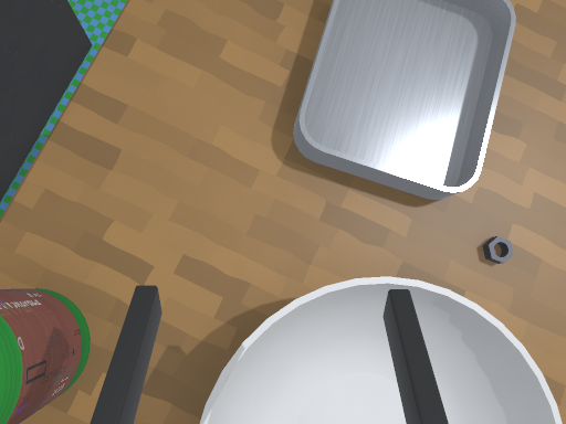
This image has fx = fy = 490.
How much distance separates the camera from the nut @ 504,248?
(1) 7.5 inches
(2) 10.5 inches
(2) 10.5 inches

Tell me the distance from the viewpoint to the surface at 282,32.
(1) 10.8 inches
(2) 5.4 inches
(1) 10.8 inches

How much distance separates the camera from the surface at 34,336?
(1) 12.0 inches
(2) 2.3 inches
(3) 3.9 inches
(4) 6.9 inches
(4) 6.9 inches

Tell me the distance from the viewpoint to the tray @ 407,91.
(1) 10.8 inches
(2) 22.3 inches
(1) 10.8 inches

